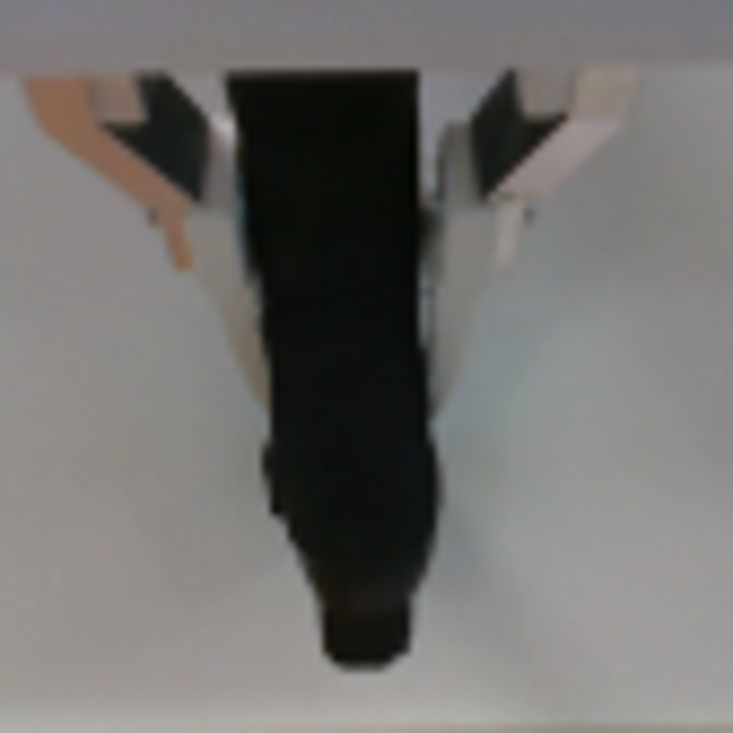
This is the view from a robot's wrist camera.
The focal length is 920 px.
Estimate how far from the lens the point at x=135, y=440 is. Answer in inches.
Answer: About 11.4 inches
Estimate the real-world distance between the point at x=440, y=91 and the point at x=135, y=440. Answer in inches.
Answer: About 5.6 inches
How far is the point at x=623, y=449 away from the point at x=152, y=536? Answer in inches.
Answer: About 5.9 inches
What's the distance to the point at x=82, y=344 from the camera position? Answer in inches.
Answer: About 11.3 inches
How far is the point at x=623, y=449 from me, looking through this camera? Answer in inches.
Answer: About 11.2 inches
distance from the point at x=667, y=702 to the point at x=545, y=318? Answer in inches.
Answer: About 4.9 inches
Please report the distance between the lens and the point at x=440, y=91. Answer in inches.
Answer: About 10.5 inches
